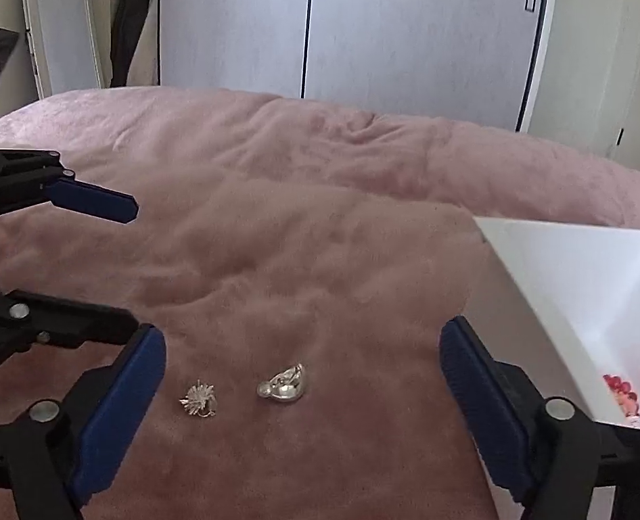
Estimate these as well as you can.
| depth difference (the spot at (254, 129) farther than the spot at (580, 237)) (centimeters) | 25 |
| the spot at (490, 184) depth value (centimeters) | 40 |
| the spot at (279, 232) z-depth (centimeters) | 33 |
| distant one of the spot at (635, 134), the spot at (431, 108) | spot at (635, 134) |
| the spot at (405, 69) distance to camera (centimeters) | 147 |
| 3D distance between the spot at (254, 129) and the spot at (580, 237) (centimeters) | 37 |
